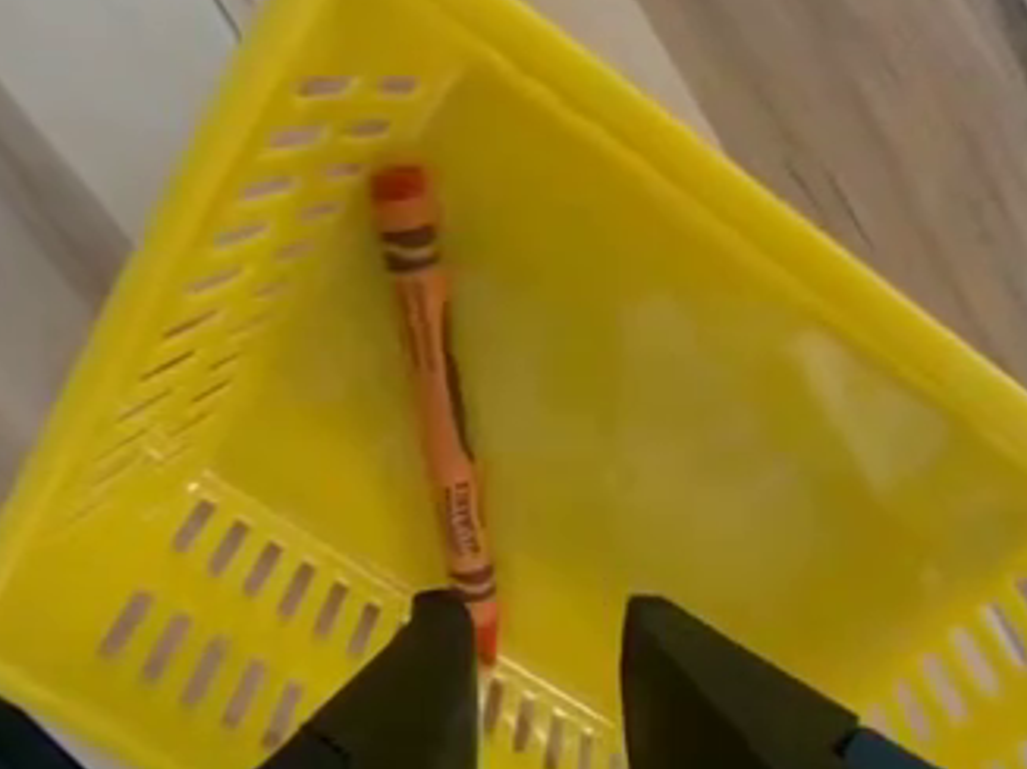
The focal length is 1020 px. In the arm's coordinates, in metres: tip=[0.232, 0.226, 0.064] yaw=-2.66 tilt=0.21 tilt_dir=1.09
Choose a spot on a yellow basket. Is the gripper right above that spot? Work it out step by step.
Yellow basket: pixel (950, 654)
Spot straight below the gripper: (601, 383)
Error right in the image ≈ 0.064 m
Error up in the image ≈ -0.046 m
Image right, in the arm's axes = (cos(yaw), sin(yaw)) = (cos(-2.66), sin(-2.66)) = (-0.886, -0.463)
Image up, in the arm's axes = (-sin(yaw), cos(yaw)) = (0.463, -0.886)
Move = error right × image right + error up × image up = 0.064 × (-0.886, -0.463) + (-0.046) × (0.463, -0.886) = (-0.078, 0.011) m
New position = tip + move = (0.232, 0.226) + (-0.078, 0.011) = (0.154, 0.237) m
Distance to move = √((-0.078)² + 0.011²) = 0.079 m
Lined up (within 0.02 m)? 0.079 ≥ 0.02, so no
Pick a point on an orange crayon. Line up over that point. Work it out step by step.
Orange crayon: pixel (441, 400)
Spot straight below the gripper: (601, 383)
Error right in the image ≈ -0.026 m
Error up in the image ≈ -0.002 m
Image right, in the arm's axes = (cos(yaw), sin(yaw)) = (cos(-2.66), sin(-2.66)) = (-0.886, -0.463)
Image up, in the arm's axes = (-sin(yaw), cos(yaw)) = (0.463, -0.886)
Move = error right × image right + error up × image up = -0.026 × (-0.886, -0.463) + (-0.002) × (0.463, -0.886) = (0.022, 0.014) m
New position = tip + move = (0.232, 0.226) + (0.022, 0.014) = (0.254, 0.240) m
Distance to move = √(0.022² + 0.014²) = 0.026 m
Lined up before moving (within 0.02 m)? 0.026 ≥ 0.02, so no
